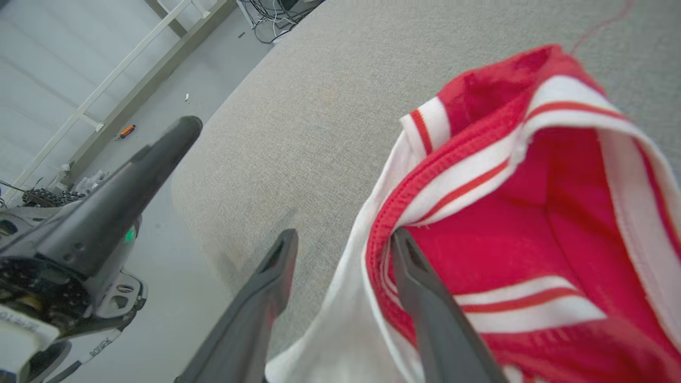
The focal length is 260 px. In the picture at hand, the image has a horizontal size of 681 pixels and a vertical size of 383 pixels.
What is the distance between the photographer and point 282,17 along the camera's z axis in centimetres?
120.0

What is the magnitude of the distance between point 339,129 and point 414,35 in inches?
6.13

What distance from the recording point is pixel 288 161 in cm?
27.0

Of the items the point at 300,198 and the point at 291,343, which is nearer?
the point at 291,343

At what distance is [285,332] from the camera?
184 mm

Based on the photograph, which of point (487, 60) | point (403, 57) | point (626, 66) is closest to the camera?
point (626, 66)

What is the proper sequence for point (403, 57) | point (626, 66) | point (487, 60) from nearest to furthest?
point (626, 66) < point (487, 60) < point (403, 57)

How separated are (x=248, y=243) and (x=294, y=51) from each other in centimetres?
33.2

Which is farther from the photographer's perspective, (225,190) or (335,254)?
(225,190)

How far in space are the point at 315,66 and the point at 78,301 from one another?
0.34m

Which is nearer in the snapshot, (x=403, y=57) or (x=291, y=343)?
(x=291, y=343)

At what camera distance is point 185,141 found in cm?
11.9

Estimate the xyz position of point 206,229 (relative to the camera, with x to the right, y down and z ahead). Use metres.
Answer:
(-0.144, 0.040, 0.281)

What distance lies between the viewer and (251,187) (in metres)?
0.28

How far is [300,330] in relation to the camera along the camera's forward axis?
0.18 m

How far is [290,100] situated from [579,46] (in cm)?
28.6

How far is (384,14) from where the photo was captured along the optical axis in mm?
369

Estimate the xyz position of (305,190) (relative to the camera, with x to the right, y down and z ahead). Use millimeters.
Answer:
(-31, -1, 238)

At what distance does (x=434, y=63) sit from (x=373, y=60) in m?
0.08

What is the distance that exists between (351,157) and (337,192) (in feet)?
0.12

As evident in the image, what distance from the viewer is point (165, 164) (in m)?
0.12

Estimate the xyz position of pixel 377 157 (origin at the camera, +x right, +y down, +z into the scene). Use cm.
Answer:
(3.2, -2.9, 22.0)

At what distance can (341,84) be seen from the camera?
30.1 centimetres
